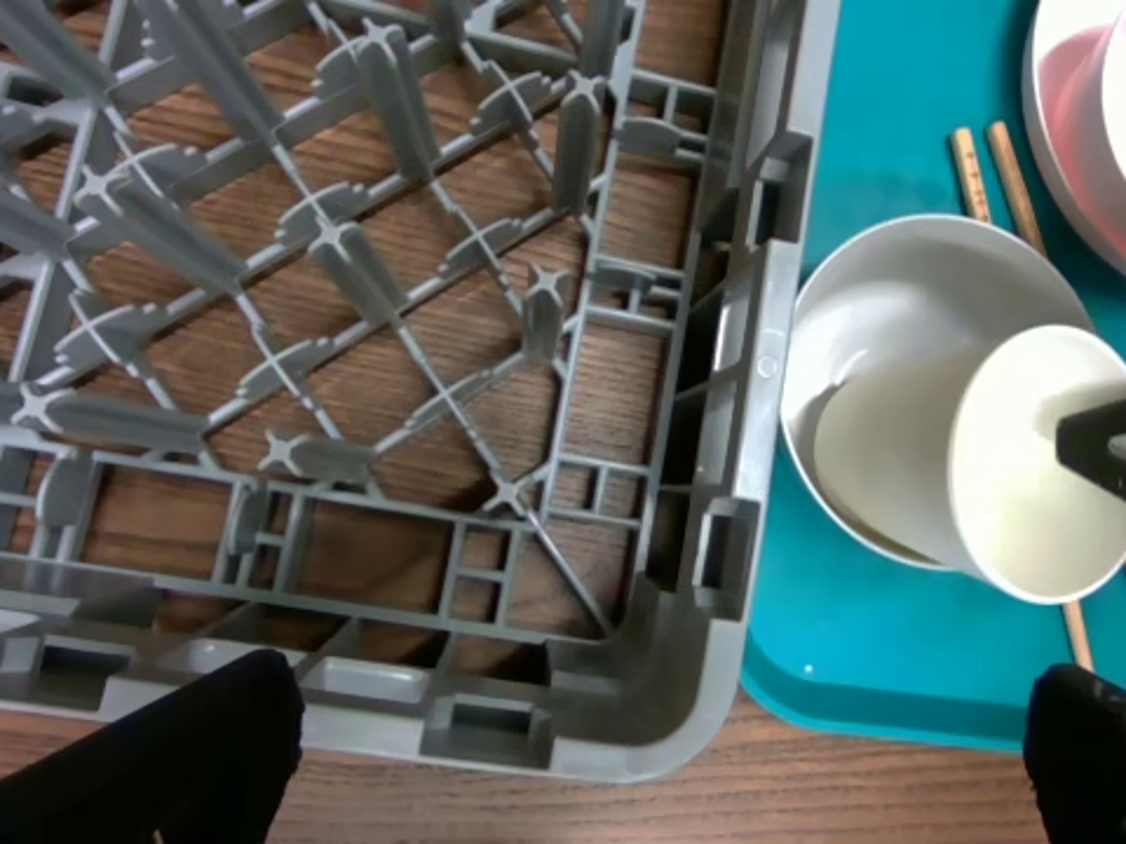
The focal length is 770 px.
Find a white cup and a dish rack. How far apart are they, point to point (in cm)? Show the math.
White cup: at (948, 479), depth ≈ 20.6 cm
Dish rack: at (238, 472), depth ≈ 25.4 cm
Gap in the image plane ≈ 22.0 cm
Depth gap = 25.4 - 20.6 = 4.8 cm
Straight-line distance = √(gap in the image plane² + depth gap²) = √(22.0² + 4.8²) = 22.5 cm
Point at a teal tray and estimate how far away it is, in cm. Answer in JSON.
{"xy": [894, 655], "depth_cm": 29.0}
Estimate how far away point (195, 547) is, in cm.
25.1
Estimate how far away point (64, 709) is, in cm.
15.5
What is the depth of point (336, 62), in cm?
24.3
